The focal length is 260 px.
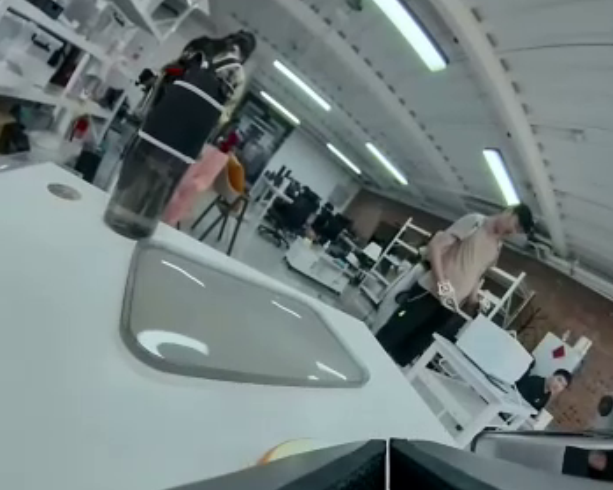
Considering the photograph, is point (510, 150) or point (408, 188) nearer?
point (510, 150)

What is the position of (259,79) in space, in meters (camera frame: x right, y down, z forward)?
(-1.145, -3.537, 5.701)

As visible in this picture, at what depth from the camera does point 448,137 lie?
11.595 feet

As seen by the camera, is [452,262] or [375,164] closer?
[452,262]

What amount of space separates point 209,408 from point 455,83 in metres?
3.484

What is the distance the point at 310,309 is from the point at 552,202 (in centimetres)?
349.7

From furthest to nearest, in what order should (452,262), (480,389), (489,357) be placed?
(452,262)
(489,357)
(480,389)

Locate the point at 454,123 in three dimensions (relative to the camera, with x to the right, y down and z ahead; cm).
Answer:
(183.9, -172.6, 316.7)

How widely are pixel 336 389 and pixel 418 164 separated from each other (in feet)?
17.979

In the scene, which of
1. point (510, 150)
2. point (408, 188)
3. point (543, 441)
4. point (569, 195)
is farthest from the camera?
point (408, 188)

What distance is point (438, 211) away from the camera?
4.726 m

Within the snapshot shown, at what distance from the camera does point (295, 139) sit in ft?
19.376

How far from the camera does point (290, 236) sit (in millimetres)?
5312

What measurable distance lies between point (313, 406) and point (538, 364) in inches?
129.08

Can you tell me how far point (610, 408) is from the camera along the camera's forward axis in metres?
0.088

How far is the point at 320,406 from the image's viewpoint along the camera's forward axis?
0.289 metres

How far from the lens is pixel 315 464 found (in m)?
0.067

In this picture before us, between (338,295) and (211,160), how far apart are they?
2.605 meters

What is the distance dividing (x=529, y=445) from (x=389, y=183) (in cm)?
586.8

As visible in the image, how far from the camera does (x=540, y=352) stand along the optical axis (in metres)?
2.105

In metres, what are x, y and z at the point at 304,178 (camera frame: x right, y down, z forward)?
(-0.064, -1.456, 6.026)

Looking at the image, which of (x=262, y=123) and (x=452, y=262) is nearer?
(x=452, y=262)

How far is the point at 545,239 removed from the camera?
2939mm
